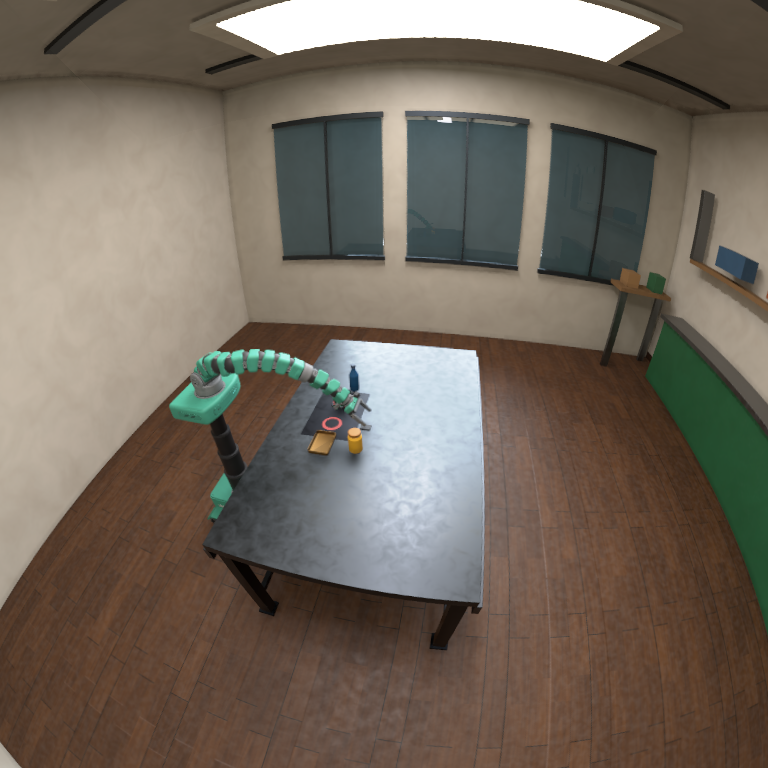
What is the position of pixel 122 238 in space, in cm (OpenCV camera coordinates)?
(-255.1, -141.9, 258.8)

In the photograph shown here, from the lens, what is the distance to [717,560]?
1.657 m

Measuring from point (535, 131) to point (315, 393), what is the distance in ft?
12.479

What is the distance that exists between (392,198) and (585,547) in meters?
4.126

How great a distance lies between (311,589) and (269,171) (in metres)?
4.672

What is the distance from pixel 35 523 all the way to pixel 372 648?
289.0 cm

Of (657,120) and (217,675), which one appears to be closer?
(217,675)

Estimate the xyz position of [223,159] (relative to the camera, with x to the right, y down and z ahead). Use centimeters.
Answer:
(-219.3, -306.8, 381.5)

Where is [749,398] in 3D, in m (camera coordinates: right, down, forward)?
(3.227, 0.128, 1.924)

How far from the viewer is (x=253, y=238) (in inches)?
177.32

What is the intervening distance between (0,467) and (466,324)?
5352 mm

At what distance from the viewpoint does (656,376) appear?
357.6cm

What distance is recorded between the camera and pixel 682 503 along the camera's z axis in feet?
7.185

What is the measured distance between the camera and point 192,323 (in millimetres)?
3940

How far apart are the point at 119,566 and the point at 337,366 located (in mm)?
2268

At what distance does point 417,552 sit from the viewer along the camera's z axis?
128.5cm

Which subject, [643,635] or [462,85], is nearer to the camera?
[643,635]

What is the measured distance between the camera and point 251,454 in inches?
114.32

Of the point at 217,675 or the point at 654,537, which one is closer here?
the point at 217,675

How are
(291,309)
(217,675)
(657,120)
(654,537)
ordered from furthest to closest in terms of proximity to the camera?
(291,309), (657,120), (654,537), (217,675)

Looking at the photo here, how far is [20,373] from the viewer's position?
5.597 ft

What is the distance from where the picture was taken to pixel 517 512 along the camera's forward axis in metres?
2.367

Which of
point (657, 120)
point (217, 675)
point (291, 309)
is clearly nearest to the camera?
point (217, 675)
